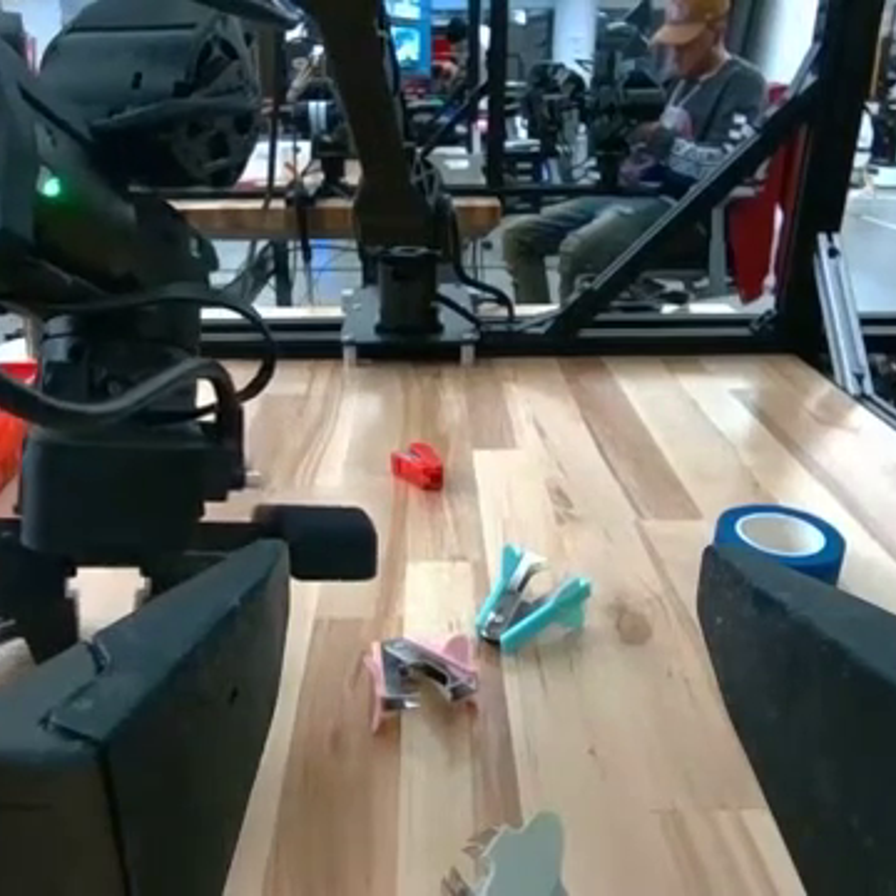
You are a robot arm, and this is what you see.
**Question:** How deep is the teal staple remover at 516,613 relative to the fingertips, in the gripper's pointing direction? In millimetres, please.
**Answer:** 243 millimetres

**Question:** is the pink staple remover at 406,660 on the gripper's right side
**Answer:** No

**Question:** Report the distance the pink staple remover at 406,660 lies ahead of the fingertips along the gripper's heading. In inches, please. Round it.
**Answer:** 8 inches

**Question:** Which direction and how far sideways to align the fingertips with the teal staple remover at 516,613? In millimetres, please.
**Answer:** Right by 32 millimetres

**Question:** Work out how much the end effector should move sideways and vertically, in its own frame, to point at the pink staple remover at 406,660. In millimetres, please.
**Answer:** Left by 19 millimetres, then down by 145 millimetres

